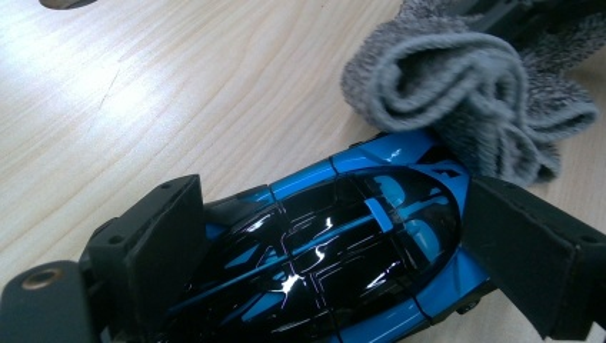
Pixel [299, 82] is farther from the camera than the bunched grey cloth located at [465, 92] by 7.4cm.
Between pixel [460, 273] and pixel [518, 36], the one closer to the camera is pixel [460, 273].
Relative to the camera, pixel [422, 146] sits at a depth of 11.8cm.
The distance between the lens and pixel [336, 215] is 8.3cm.
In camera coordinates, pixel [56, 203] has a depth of 13.4cm.
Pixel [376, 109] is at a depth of 9.9cm.
